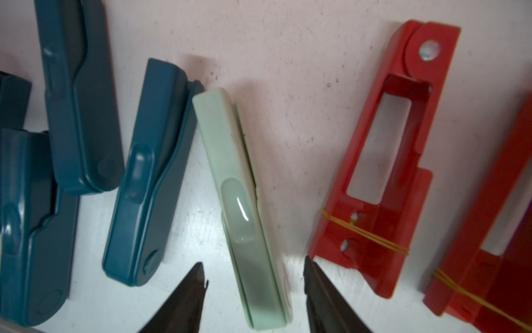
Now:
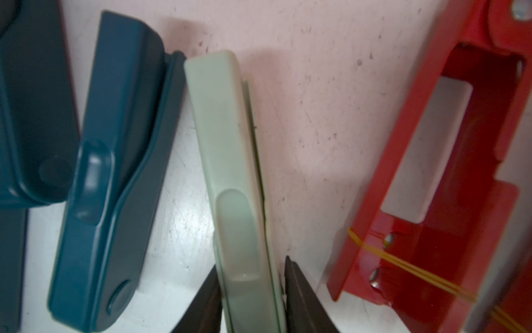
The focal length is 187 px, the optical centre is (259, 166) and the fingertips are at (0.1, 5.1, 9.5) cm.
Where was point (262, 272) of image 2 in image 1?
[257, 236]
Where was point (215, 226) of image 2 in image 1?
[221, 207]
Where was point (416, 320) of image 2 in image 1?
[373, 277]
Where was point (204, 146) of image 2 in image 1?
[209, 150]
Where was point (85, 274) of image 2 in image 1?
[131, 240]
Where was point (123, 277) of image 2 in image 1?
[153, 247]
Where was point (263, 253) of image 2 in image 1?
[257, 223]
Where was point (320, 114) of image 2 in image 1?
[301, 123]
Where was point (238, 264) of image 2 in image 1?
[239, 230]
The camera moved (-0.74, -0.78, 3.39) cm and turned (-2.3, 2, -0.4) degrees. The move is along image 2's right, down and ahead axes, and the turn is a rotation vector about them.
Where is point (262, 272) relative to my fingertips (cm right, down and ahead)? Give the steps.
In image 1: (257, 236)
Lens distortion: small
Corrected for the turn = (257, 236) rotated by (2.3, -2, 0.4) degrees = (250, 228)
Parallax in y = 228 - 272 = -44 px
Pixels from centre = 228 - 166 = 62 px
Depth = (focal length · move down - pixels from centre · move ahead) / parallax = (187 · (-0.78) - 62 · 3.39) / (-44) = (-145.86 - 210.18) / (-44) = -356.04 / (-44) = 8.1 cm
Right of the camera ≈ 0.1 cm
Down from the camera ≈ 4.3 cm
From the fingertips = (right, down, depth) - fingertips = (0.1, 4.3, 8.1) - (0.1, 5.1, 9.5) = (0.0, -0.8, -1.4) cm
Between the fingers? maybe
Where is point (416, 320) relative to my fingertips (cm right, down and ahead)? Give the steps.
In image 1: (373, 277)
Lens distortion: small
Corrected for the turn = (373, 277) rotated by (2.3, -2, 0.4) degrees = (361, 266)
Parallax in x = 361 - 416 = -55 px
Pixels from centre = 361 - 259 = 102 px
Depth = (focal length · move right - pixels from centre · move ahead) / parallax = (187 · (-0.74) - 102 · 3.39) / (-55) = (-138.38 - 345.78) / (-55) = -484.16 / (-55) = 8.8 cm
Right of the camera ≈ 7.5 cm
Down from the camera ≈ 6.8 cm
From the fingertips = (right, down, depth) - fingertips = (7.5, 6.8, 8.8) - (0.1, 5.1, 9.5) = (7.4, 1.7, -0.7) cm
Between the fingers? no
